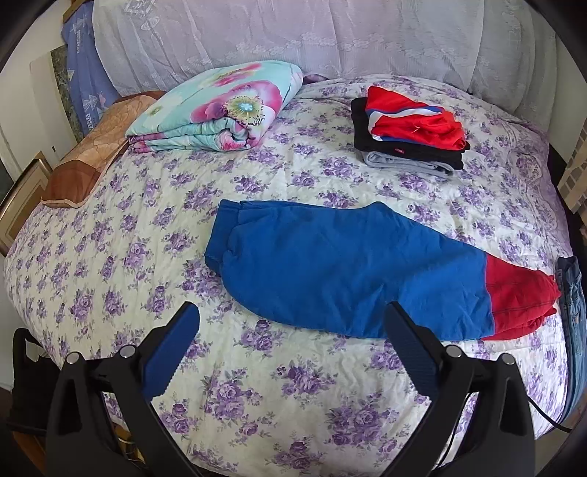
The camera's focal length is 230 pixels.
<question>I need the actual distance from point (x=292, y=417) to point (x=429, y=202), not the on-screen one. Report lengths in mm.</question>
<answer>Looks like 418 mm.</answer>
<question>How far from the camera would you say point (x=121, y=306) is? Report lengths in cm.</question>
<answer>Depth: 26.0 cm.</answer>
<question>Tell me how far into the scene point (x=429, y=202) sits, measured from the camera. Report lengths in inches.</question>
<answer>Roughly 14.6 in.</answer>
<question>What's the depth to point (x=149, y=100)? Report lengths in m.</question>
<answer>Point (x=149, y=100) sits about 0.607 m away.</answer>
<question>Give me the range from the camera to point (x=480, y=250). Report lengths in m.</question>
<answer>The camera is 0.281 m from point (x=480, y=250).</answer>
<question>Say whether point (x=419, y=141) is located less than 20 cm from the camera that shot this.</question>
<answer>no</answer>
